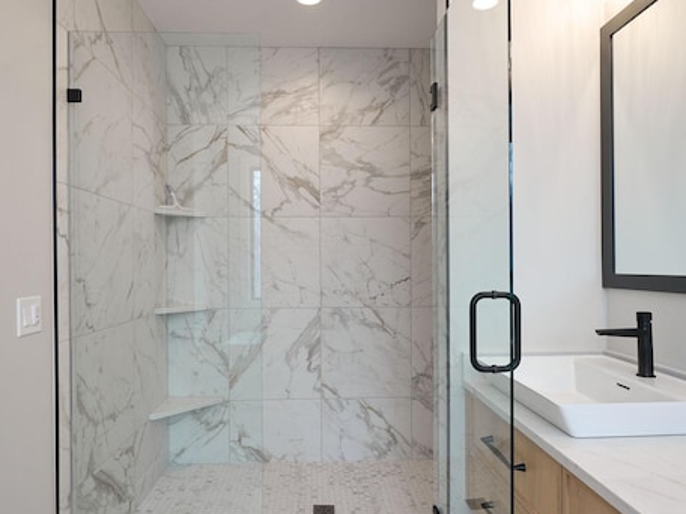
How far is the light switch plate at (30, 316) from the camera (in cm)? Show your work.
Edges: (28, 296), (29, 335)
Physical size: about 12.8 cm
Size in the image = sqrt((29 - 28)^2 + (335 - 296)^2) = 39 px
Focal length: about 480 px
Depth = focal length * physical size / size in the image = 480 * 12.8 / 39 = 157.5 cm
